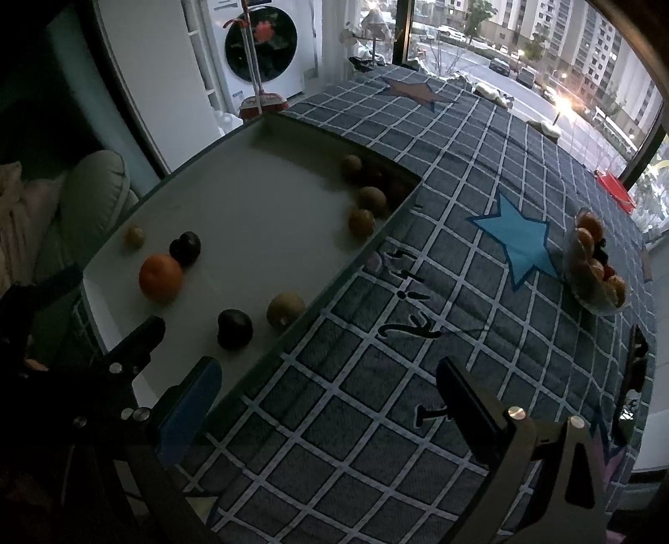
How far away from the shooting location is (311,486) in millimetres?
137

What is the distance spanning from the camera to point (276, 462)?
0.14 m

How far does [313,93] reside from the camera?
1378mm

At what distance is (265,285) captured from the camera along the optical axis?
0.20 meters

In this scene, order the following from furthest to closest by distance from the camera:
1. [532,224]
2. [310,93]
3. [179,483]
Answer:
[310,93]
[532,224]
[179,483]

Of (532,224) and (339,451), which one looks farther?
(532,224)

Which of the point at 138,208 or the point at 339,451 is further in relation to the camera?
the point at 138,208

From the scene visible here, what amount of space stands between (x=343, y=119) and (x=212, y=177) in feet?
0.63

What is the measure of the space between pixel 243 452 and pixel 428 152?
1.178 ft

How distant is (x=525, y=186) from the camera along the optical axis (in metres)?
0.25

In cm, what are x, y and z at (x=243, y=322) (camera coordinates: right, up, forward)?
(-5.6, -2.4, 16.5)

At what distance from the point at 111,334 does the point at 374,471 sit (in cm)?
25.0

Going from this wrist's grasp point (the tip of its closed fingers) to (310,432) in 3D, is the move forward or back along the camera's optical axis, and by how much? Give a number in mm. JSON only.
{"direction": "forward", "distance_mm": 25}

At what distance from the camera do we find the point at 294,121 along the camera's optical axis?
0.25 meters

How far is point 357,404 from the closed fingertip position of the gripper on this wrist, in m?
0.06

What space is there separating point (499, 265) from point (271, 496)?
27.0cm

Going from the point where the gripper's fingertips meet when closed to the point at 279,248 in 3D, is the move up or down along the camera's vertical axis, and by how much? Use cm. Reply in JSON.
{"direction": "up", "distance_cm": 6.8}

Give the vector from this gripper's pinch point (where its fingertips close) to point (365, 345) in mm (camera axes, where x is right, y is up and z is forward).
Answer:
(26, -6, 49)

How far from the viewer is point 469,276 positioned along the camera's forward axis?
0.20 m

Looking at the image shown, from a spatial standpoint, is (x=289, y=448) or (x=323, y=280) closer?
(x=289, y=448)

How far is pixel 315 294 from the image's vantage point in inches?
7.65

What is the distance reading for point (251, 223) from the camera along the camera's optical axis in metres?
0.22

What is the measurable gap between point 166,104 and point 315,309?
904 mm

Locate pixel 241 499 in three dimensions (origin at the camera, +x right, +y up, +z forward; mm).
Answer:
(-62, -152, 129)

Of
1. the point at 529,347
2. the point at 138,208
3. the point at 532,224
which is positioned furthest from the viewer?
the point at 532,224

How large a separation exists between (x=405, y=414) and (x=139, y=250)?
0.935ft

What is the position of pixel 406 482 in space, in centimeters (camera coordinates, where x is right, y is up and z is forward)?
(5.5, -13.7, 13.6)
